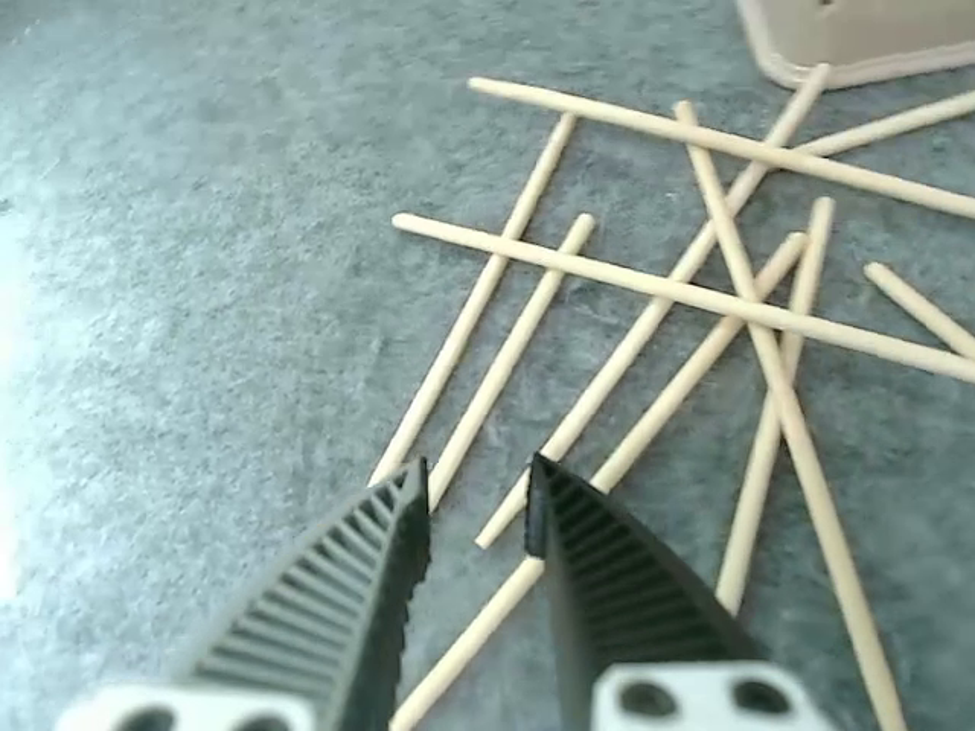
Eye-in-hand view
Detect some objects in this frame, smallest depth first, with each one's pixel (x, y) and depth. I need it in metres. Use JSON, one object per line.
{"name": "wooden stick", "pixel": [863, 631], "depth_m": 0.163}
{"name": "wooden stick", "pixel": [747, 518], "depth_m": 0.178}
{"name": "wooden stick", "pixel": [529, 571], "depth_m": 0.184}
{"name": "wooden stick", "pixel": [891, 349], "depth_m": 0.187}
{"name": "wooden stick", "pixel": [882, 277], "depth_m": 0.199}
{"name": "wooden stick", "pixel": [453, 454], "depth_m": 0.201}
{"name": "wooden stick", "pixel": [777, 267], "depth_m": 0.207}
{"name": "wooden stick", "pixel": [891, 186], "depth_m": 0.212}
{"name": "wooden stick", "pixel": [444, 364], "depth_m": 0.214}
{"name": "wooden stick", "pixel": [959, 105], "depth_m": 0.218}
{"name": "beige plastic container", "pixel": [864, 41], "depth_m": 0.219}
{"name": "wooden stick", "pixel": [803, 99], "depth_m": 0.229}

